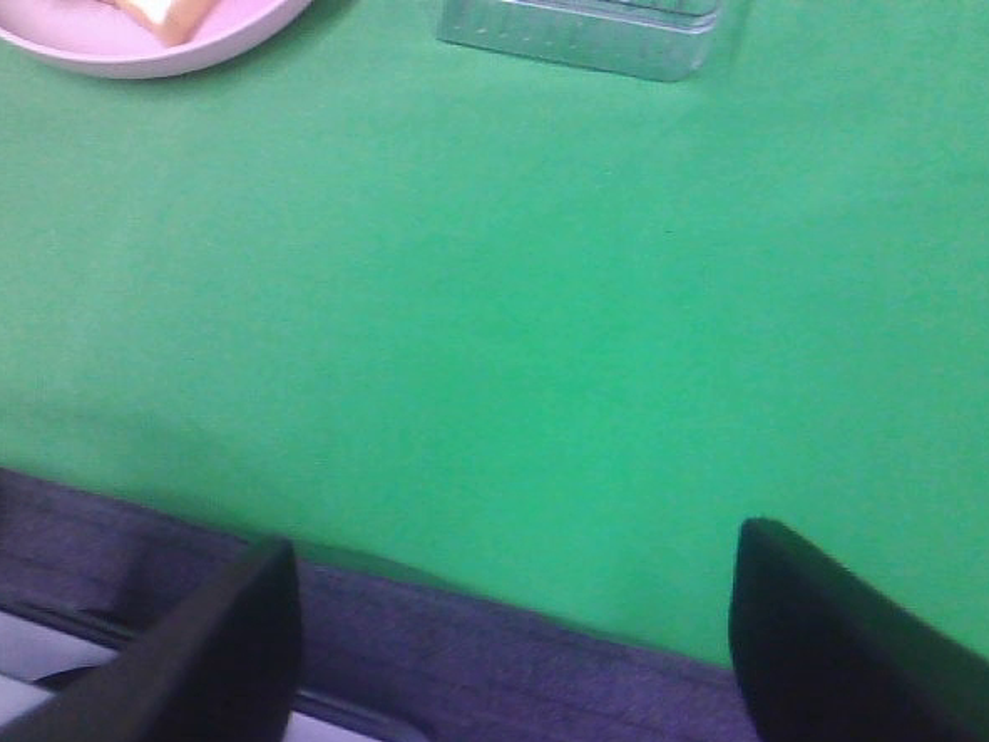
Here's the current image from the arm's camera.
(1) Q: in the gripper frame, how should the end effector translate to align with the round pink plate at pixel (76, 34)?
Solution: Left by 18.9 cm / up by 7.9 cm.
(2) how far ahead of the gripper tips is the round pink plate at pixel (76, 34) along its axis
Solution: 32.1 cm.
